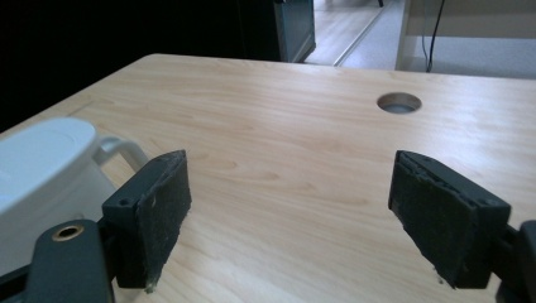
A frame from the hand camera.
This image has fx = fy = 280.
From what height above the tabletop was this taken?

192 millimetres

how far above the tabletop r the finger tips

114 millimetres

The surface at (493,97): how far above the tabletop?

0 millimetres

